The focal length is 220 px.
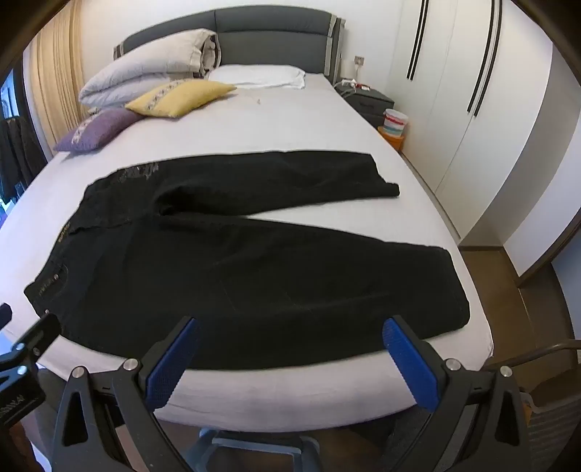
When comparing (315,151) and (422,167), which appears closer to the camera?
(315,151)

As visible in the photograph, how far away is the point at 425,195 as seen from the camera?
466 millimetres

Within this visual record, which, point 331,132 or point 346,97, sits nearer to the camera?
point 331,132

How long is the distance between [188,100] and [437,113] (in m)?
1.647

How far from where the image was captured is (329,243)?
32.6cm

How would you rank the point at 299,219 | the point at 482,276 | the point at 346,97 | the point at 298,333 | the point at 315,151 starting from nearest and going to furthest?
the point at 298,333 < the point at 299,219 < the point at 315,151 < the point at 482,276 < the point at 346,97

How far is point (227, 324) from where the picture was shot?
24.3cm

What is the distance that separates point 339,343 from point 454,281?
217 millimetres

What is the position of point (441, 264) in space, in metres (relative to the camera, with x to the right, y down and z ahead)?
(0.245, 0.023, 0.305)

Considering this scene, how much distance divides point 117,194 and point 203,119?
502 millimetres

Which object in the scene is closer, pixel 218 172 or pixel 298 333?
pixel 298 333

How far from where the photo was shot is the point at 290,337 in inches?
9.45

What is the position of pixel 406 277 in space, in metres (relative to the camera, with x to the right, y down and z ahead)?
(0.167, 0.039, 0.294)

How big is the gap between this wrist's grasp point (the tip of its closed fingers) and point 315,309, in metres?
0.141

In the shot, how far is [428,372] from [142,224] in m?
0.424

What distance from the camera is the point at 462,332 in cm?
26.4

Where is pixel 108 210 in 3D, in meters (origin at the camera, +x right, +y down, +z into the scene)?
(-0.401, -0.089, 0.361)

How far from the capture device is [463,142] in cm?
101.6

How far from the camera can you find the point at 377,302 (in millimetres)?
270

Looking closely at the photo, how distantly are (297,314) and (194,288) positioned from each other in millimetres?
138

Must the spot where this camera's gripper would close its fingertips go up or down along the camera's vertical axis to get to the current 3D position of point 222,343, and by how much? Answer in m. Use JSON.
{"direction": "down", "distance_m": 0.068}

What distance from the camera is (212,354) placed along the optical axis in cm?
22.1

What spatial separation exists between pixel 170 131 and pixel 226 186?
50.9 cm

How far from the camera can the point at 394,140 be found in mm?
1587

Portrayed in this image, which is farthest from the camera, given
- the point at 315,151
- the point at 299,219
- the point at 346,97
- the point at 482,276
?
the point at 346,97

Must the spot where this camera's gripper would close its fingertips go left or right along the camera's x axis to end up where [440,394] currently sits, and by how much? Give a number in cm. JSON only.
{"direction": "right", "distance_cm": 5.4}

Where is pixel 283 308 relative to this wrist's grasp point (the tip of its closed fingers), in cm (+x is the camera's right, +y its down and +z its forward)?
(-1.1, 3.2, 13.3)
